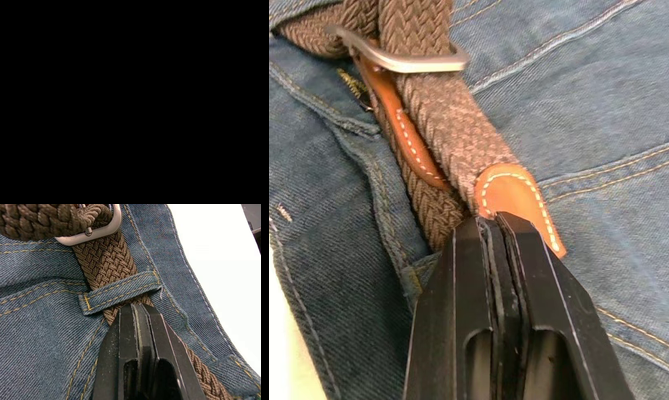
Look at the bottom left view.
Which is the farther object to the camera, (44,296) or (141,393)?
(44,296)

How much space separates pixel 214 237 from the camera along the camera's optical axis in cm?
14.4

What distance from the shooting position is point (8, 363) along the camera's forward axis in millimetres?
78

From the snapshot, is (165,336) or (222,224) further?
(222,224)

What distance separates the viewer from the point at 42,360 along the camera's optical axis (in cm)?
8.3

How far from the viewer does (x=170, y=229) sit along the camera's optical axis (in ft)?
0.391

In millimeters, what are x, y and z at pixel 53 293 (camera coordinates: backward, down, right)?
(-92, -5, -44)

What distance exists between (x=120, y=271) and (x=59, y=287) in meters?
0.037

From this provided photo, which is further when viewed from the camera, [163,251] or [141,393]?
[163,251]

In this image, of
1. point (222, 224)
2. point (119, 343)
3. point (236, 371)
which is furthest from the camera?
point (222, 224)

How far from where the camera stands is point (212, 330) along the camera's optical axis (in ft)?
0.328

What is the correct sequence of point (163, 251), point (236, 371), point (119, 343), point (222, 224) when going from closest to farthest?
point (119, 343), point (236, 371), point (163, 251), point (222, 224)

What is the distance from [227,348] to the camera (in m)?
0.093

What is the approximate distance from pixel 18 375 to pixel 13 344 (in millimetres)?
16

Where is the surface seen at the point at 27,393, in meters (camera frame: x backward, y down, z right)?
(-0.075, 0.044, -0.049)

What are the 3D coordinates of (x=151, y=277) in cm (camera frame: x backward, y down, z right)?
(-9.6, -1.4, 1.3)

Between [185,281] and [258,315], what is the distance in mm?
69

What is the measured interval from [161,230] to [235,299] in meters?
0.079

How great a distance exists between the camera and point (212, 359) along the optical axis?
8.7 cm

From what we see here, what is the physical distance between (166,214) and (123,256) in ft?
0.176

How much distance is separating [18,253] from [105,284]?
0.053 meters

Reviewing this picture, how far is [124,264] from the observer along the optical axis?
9.8 centimetres

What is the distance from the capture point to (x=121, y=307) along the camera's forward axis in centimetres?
8.8
